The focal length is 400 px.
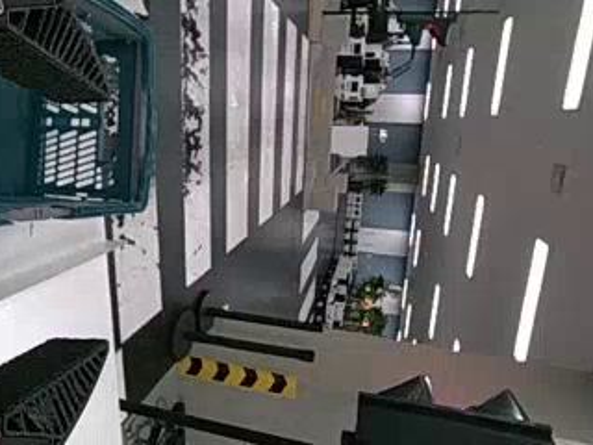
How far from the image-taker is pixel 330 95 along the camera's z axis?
772.2 centimetres

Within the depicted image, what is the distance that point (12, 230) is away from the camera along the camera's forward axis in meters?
0.446

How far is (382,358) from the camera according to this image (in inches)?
112.97

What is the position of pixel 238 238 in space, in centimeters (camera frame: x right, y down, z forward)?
(-53.4, 14.2, 361.0)

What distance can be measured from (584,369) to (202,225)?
9.382 feet

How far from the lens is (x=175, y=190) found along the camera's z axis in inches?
92.91

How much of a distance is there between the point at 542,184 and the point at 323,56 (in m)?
4.121

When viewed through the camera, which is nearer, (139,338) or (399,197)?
(139,338)

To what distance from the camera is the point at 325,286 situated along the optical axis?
10.269 m

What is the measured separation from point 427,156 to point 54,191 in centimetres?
1331.8

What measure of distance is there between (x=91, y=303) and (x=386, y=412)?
1.438 m

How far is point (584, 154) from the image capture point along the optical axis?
3281mm

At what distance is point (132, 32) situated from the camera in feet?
1.320

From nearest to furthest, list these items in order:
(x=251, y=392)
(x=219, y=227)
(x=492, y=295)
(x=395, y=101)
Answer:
(x=251, y=392)
(x=219, y=227)
(x=492, y=295)
(x=395, y=101)

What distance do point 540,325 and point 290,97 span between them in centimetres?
361.8

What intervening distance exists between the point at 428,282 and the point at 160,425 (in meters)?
8.356

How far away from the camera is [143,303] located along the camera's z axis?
2.132 m

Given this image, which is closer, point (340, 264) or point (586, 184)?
point (586, 184)

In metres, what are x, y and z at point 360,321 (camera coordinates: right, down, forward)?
(1.653, 2.614, 10.778)

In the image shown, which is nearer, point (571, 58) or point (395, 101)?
point (571, 58)

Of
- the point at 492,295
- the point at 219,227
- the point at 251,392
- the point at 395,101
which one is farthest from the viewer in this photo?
the point at 395,101

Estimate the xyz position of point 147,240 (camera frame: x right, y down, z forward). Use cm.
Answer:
(-80.9, 9.6, 211.5)

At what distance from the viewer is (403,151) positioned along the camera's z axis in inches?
598.47
